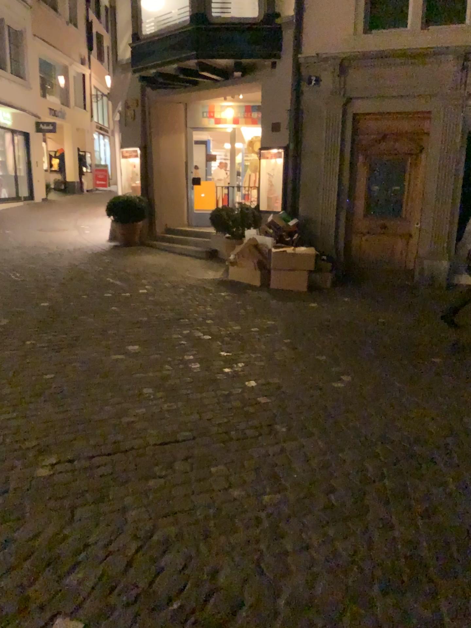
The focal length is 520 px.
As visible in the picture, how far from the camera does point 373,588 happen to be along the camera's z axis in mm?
1848

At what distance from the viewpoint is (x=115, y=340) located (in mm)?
4527

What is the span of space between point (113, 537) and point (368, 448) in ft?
4.70

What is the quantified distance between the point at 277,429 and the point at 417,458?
0.78 metres

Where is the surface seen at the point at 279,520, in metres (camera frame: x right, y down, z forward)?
(0.19, 0.90, 2.20)

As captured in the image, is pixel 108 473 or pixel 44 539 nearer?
pixel 44 539

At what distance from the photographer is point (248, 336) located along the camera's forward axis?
4844 mm

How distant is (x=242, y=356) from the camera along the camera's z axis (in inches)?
169

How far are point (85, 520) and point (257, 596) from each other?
80 cm

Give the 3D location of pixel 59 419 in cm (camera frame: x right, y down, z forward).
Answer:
(-103, 66, 306)

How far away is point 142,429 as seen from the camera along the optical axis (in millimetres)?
2973

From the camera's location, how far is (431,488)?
247 centimetres

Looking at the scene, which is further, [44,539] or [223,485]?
[223,485]

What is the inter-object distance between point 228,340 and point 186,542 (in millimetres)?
2695

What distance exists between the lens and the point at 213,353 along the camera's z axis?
4.32 meters

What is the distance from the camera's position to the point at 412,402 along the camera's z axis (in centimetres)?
350

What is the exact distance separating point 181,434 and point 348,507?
3.41 ft

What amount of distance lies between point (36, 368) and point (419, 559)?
9.55ft

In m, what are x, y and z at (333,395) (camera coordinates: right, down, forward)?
(0.68, 0.60, 3.57)

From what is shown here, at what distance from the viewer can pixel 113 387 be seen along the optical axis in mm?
3537
